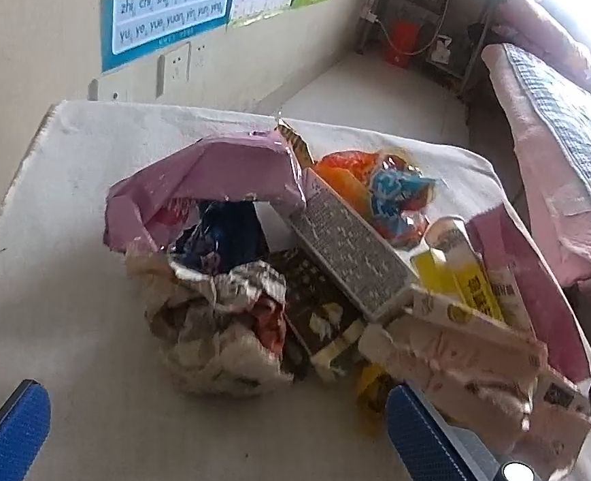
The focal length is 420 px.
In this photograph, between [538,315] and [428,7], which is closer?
[538,315]

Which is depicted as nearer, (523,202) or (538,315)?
(538,315)

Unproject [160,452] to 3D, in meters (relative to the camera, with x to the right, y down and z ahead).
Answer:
(-0.065, 0.107, 0.184)

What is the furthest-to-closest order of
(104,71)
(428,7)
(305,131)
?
(428,7) > (104,71) > (305,131)

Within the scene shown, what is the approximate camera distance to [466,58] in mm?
2086

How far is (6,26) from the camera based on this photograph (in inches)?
13.62

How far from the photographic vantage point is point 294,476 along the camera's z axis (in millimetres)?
197

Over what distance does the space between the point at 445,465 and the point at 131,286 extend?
21.9cm

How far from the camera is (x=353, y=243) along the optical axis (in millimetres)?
253

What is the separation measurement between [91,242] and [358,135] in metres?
0.317

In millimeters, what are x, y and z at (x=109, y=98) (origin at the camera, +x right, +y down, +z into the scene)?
(-287, -233, 597)

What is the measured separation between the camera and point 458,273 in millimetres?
268

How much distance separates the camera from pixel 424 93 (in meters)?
2.005

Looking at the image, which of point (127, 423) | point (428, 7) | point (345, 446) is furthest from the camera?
point (428, 7)

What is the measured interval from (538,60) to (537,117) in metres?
1.004

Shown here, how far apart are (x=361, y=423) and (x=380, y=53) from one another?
233.4 cm

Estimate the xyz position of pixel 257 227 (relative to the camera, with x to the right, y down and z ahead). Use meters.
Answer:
(-0.026, -0.008, 0.283)

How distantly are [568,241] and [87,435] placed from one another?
23.34 inches

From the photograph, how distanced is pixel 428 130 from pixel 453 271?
5.106 ft

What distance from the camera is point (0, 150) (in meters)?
0.429

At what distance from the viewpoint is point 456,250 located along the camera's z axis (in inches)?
10.95

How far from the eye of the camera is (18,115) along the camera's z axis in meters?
0.433

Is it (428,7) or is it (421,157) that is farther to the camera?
(428,7)
